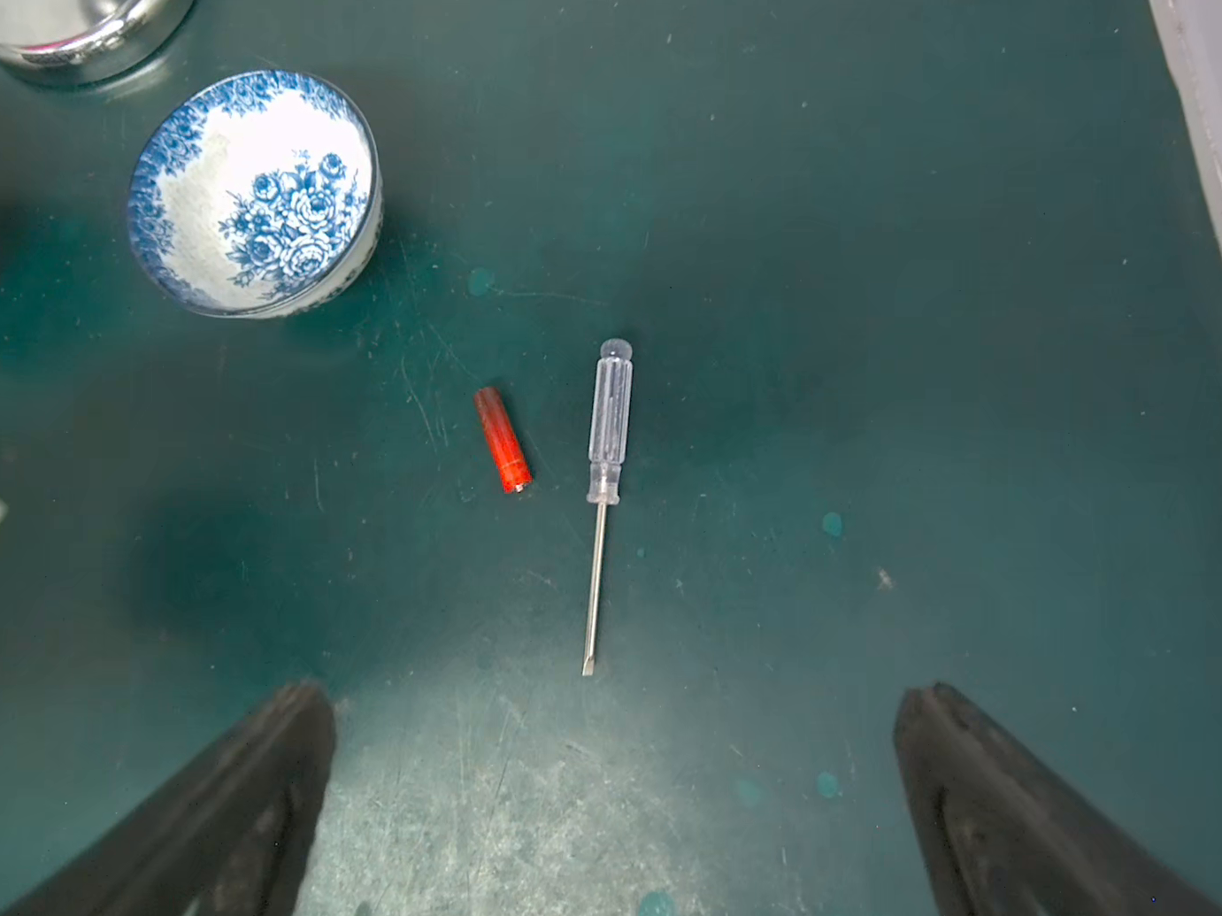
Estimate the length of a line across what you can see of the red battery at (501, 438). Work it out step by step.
True size ~ 5.2 cm
Edges: (484, 388), (520, 491)
Size in pixels = sqrt((520 - 484)**2 + (491 - 388)**2) = 109 px
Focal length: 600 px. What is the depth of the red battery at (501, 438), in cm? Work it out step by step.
Distance = focal length * true size / size in pixels = 600 * 5.2 / 109 = 28.6 cm
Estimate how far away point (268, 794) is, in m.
0.082
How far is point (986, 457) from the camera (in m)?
0.298
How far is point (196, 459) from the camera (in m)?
0.310
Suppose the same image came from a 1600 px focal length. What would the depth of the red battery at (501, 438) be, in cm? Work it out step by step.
Distance = focal length * true size / size in pixels = 1600 * 5.2 / 109 = 76.3 cm
